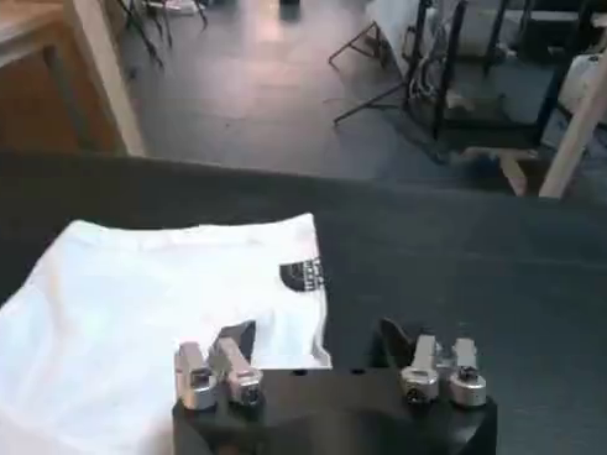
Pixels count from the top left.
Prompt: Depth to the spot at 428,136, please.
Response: ~221 centimeters.

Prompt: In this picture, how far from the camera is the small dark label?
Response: ~26 centimeters.

